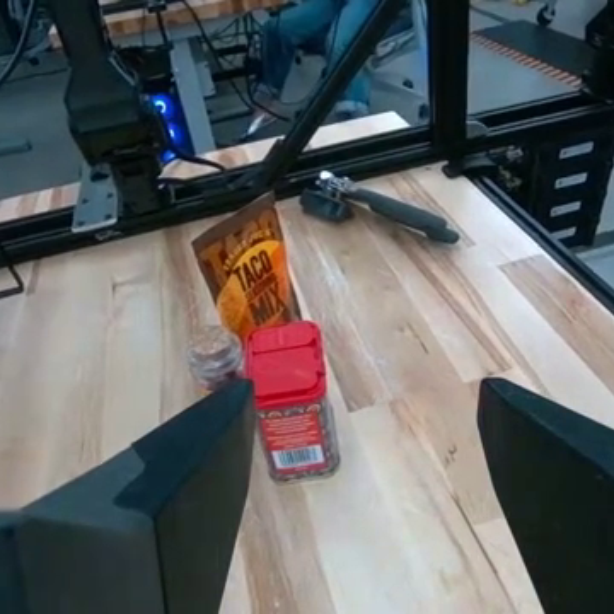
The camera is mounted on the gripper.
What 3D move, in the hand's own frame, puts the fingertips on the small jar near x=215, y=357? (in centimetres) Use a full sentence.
Using the gripper's own axes, the move from the fingertips to the small jar near x=215, y=357 is 8.5cm to the left, 10.3cm down and 24.8cm forward.
